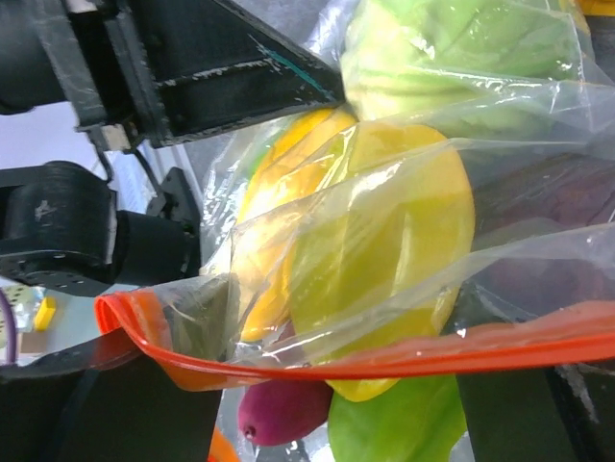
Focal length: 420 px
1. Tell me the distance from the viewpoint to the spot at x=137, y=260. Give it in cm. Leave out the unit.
34.6
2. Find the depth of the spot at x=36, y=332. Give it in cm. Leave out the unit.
64.9
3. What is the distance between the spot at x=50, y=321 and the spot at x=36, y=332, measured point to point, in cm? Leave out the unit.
2.3
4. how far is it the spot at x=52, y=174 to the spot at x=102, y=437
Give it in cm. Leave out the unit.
28.2
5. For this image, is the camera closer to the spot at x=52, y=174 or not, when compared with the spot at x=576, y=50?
No
